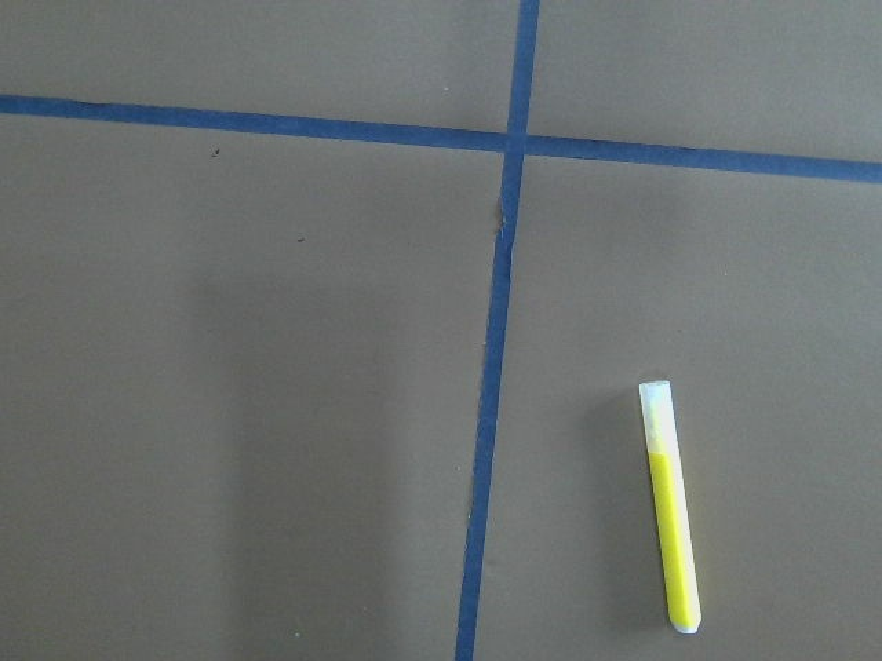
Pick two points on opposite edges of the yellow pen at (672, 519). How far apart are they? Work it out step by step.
Actual size ≈ 13.4 cm
Edge pixels: (654, 381), (687, 634)
Size in the image = √((687 - 654)² + (634 - 381)²) = 255 px
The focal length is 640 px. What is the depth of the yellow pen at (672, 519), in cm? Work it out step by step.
Distance from the camera = focal length × actual size / size in the image = 640 × 13.4 / 255 = 33.6 cm
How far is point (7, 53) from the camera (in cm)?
34.6
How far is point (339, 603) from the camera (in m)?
0.351
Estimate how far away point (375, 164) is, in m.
0.339
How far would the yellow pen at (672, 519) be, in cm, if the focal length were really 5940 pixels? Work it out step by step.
Distance from the camera = focal length × actual size / size in the image = 5940 × 13.4 / 255 = 312.1 cm
